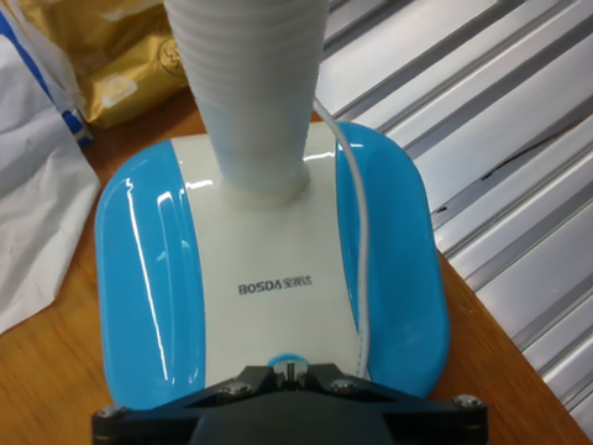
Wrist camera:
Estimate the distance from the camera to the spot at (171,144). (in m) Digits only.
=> 0.287
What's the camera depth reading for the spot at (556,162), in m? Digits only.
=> 0.323
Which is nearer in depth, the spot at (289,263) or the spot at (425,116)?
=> spot at (289,263)
